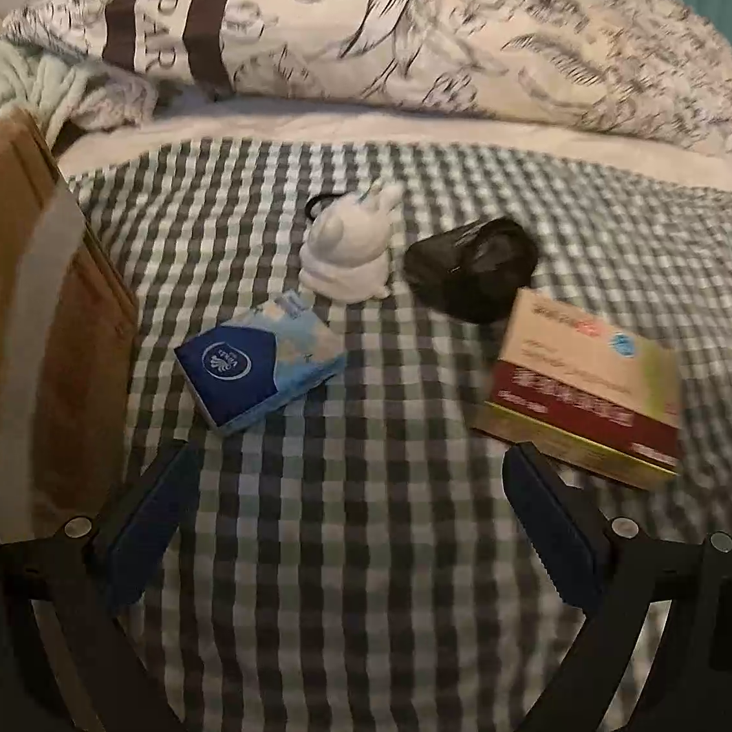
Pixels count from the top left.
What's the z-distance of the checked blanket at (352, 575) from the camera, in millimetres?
143

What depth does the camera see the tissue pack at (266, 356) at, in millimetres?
181

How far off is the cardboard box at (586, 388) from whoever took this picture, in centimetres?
15.7

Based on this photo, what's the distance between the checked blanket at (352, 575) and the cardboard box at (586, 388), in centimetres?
13.0

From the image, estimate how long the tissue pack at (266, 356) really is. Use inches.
2.8

